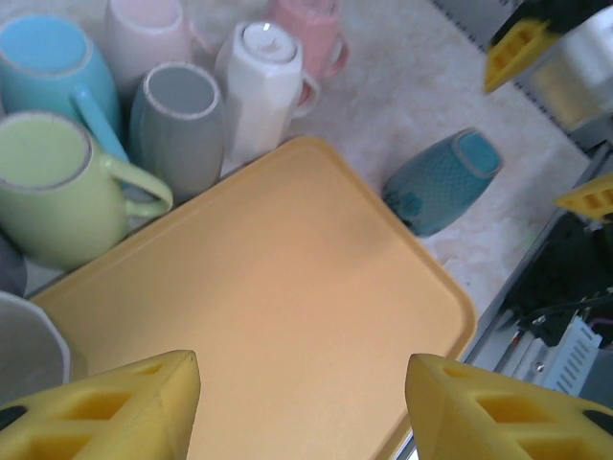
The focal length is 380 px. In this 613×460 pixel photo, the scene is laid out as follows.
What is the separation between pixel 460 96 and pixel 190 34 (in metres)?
0.397

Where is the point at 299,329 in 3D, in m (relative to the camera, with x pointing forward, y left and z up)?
(0.325, 0.001, -0.083)

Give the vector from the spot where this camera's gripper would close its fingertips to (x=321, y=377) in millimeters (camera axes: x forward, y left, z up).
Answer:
(220, -17, -86)

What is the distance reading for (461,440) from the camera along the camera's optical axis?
6.4 centimetres

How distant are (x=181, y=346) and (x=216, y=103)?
18.4 cm

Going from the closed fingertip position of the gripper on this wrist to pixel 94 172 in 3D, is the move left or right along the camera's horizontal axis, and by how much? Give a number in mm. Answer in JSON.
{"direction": "left", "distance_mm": 126}

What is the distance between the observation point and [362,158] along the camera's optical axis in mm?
432

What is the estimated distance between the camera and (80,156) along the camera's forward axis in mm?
224

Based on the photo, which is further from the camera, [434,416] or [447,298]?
[447,298]

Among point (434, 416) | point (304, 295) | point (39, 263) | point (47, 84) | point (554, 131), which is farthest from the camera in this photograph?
point (554, 131)

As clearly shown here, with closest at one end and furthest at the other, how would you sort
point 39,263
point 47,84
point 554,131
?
point 47,84 → point 39,263 → point 554,131

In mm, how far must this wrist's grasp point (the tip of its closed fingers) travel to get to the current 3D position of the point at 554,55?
181

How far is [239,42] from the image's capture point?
0.292 m

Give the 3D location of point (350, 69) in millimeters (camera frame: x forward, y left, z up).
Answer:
(488, -65, 213)

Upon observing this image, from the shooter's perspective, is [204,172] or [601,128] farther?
[601,128]

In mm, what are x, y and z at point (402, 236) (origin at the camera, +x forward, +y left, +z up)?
(396, -108, -3)

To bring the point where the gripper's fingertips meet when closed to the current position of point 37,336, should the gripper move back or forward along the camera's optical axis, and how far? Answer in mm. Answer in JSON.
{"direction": "forward", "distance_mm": 98}

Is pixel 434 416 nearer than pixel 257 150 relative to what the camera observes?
Yes

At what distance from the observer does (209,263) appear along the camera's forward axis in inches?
12.70

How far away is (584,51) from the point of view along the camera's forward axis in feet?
0.526

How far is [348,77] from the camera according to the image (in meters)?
0.481

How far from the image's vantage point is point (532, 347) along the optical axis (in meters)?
0.398

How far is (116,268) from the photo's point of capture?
0.976ft

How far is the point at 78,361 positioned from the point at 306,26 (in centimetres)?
32.4

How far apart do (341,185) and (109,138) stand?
224 mm

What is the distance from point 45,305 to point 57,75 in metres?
0.160

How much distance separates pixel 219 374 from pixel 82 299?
0.386 ft
